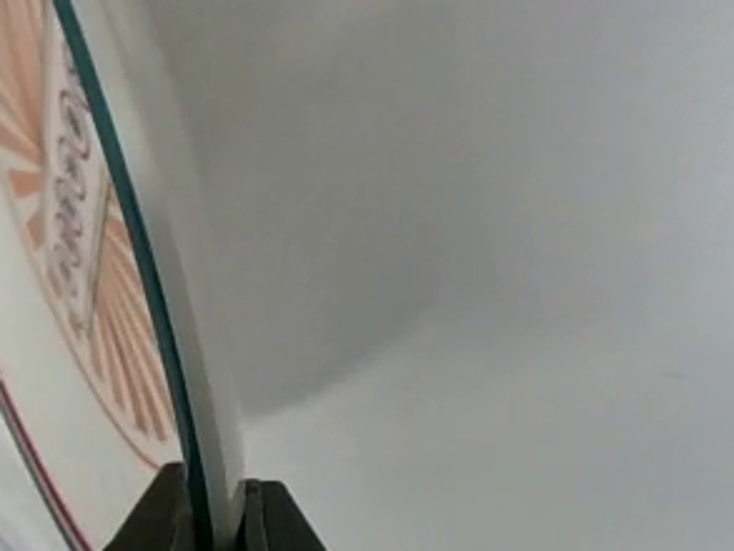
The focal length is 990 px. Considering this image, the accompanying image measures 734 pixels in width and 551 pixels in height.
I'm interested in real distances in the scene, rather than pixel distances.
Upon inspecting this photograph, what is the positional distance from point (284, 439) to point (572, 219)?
0.104m

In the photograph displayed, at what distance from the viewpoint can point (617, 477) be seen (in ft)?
0.864

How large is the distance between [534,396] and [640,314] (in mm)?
34

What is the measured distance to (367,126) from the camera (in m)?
0.244

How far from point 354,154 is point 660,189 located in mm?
71

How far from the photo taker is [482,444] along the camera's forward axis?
0.270 m

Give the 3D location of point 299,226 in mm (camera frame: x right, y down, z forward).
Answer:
(-18, -12, 258)

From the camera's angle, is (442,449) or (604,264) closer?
(604,264)

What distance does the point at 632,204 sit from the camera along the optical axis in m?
0.235

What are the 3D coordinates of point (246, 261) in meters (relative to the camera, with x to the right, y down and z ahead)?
(-0.033, -0.004, 0.266)

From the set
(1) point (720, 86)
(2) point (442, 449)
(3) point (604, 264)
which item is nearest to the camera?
(1) point (720, 86)

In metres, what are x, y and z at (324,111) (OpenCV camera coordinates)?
(-0.011, -0.040, 0.245)

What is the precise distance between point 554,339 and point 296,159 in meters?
0.078

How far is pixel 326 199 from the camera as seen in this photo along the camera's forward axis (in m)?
0.253

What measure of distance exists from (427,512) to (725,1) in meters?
0.151

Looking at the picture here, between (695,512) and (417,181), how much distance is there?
112 mm

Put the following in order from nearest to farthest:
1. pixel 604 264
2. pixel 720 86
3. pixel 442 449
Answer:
pixel 720 86 < pixel 604 264 < pixel 442 449

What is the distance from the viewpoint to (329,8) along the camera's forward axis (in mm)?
235

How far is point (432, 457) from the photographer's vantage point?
27.6 cm

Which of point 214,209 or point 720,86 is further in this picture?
point 214,209

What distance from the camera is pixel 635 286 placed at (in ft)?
0.795

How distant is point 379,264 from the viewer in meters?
0.257
